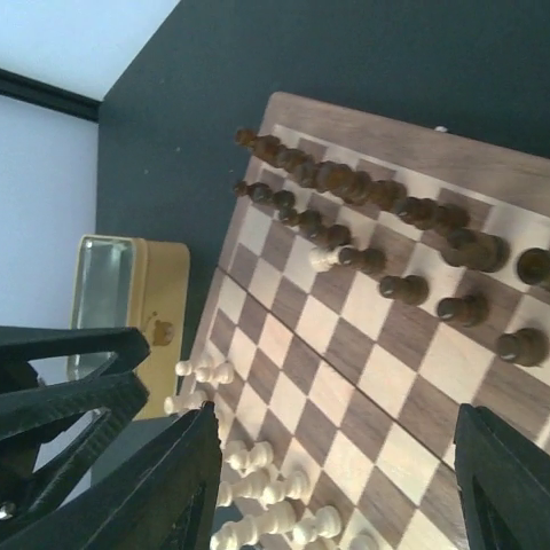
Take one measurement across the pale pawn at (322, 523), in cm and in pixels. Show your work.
Physical size ≈ 2.8 cm
Edges: (293, 534), (339, 518)
Size in the image = √((339 − 293)² + (534 − 518)²) = 49 px
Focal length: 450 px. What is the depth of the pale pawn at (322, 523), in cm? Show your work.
Distance from the camera = focal length × physical size ÷ size in the image = 450 × 2.8 ÷ 49 = 25.7 cm
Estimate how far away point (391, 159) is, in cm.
24.8
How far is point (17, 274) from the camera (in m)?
0.67
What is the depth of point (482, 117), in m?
0.24
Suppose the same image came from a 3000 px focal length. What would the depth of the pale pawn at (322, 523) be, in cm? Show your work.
Distance from the camera = focal length × physical size ÷ size in the image = 3000 × 2.8 ÷ 49 = 171.4 cm
